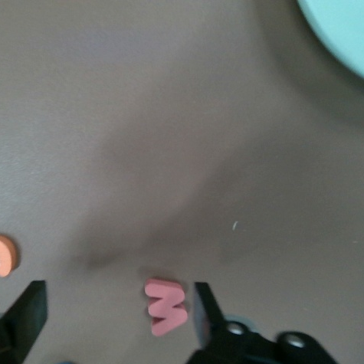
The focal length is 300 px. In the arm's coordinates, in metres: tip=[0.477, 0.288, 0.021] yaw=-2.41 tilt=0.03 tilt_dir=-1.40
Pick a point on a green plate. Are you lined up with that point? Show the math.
Green plate: at (346, 39)
Going straight down, the gripper lands at: (123, 273)
Offset right in the image ≈ 0.128 m
Offset up in the image ≈ 0.141 m
Image right, in the arm's axes = (cos(yaw), sin(yaw)) = (cos(-2.41), sin(-2.41)) = (-0.744, -0.668)
Image up, in the arm's axes = (-sin(yaw), cos(yaw)) = (0.668, -0.744)
Move = offset right · image right + offset up · image up = 0.128 · (-0.744, -0.668) + 0.141 · (0.668, -0.744) = (-0.001, -0.190) m
New position = tip + move = (0.477, 0.288) + (-0.001, -0.190) = (0.476, 0.098) m
Distance to move = √((-0.001)² + (-0.190)²) = 0.190 m
Lined up (within 0.02 m)? 0.190 ≥ 0.02, so no
